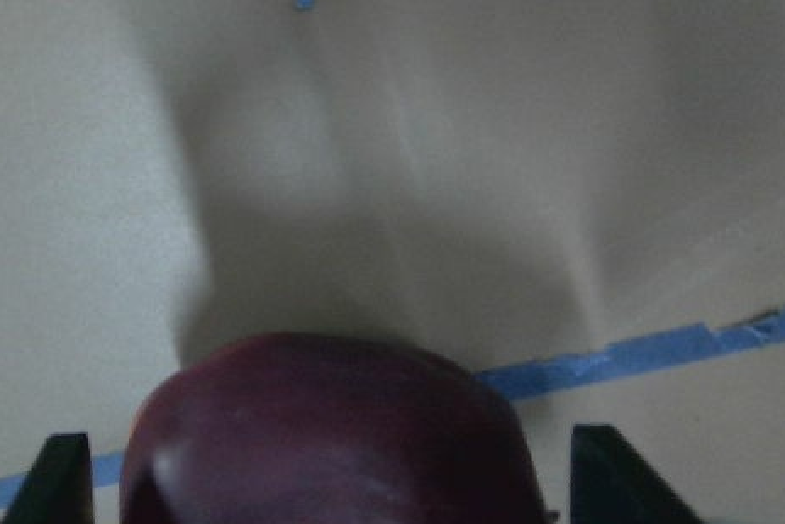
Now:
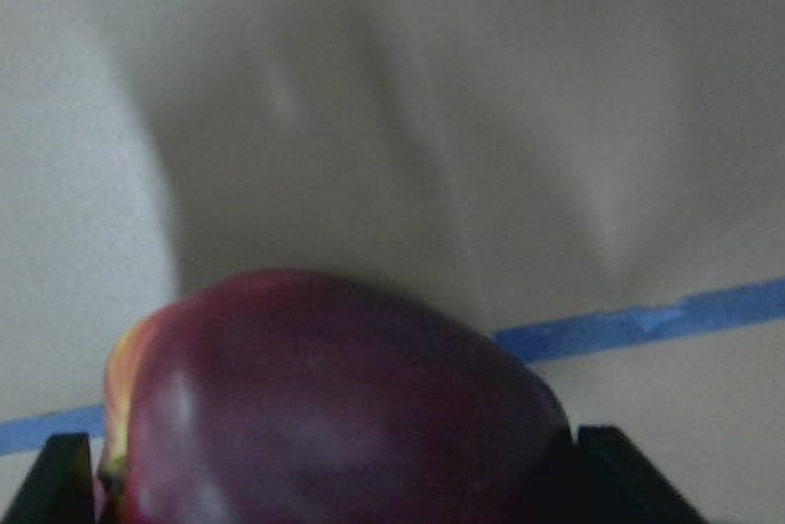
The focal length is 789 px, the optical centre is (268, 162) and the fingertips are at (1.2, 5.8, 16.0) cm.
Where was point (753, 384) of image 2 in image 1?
[679, 419]
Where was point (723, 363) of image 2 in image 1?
[650, 402]
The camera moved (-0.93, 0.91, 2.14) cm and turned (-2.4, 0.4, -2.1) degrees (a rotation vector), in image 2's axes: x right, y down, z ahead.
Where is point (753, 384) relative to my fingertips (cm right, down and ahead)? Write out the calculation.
In image 1: (679, 419)
Lens distortion: small
Without the rotation = (679, 419) rotated by (2.4, -0.4, 2.1) degrees = (658, 397)
Parallax in x = 658 - 753 = -95 px
Pixels from centre = 658 - 268 = 390 px
Depth = (focal length * move right - pixels from centre * move ahead) / parallax = (789 * (-0.93) - 390 * 2.14) / (-95) = (-733.77 - 834.6) / (-95) = -1568.37 / (-95) = 16.5 cm
Right of the camera = (x - centre x) * depth / focal length = (753 - 268) * 16.5 / 789 = 10.1 cm
Down from the camera = (y - centre y) * depth / focal length = (384 - 162) * 16.5 / 789 = 4.6 cm
From the fingertips = (right, down, depth) - fingertips = (10.1, 4.6, 16.5) - (1.2, 5.8, 16.0) = (8.9, -1.2, 0.5) cm
Between the fingers? no
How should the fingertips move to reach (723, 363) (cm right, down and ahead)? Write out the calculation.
In image 1: (650, 402)
Lens distortion: small
Without the rotation = (650, 402) rotated by (2.4, -0.4, 2.1) degrees = (630, 379)
Parallax in x = 630 - 723 = -93 px
Pixels from centre = 630 - 268 = 362 px
Depth = (focal length * move right - pixels from centre * move ahead) / parallax = (789 * (-0.93) - 362 * 2.14) / (-93) = (-733.77 - 774.68) / (-93) = -1508.45 / (-93) = 16.2 cm
Right of the camera = (x - centre x) * depth / focal length = (723 - 268) * 16.2 / 789 = 9.3 cm
Down from the camera = (y - centre y) * depth / focal length = (363 - 162) * 16.2 / 789 = 4.1 cm
From the fingertips = (right, down, depth) - fingertips = (9.3, 4.1, 16.2) - (1.2, 5.8, 16.0) = (8.1, -1.7, 0.2) cm
Between the fingers? no
